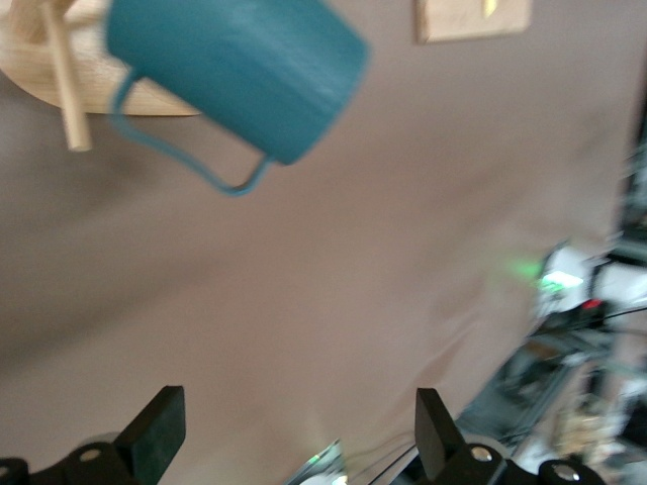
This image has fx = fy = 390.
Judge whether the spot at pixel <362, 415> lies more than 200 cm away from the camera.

No.

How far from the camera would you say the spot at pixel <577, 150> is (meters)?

1.089 m.

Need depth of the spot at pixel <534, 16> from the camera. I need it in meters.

0.782 m.

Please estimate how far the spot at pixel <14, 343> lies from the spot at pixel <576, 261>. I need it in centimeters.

129.8 cm.

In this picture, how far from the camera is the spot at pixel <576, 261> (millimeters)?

1150 mm.

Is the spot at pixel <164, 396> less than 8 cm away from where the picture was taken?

No.

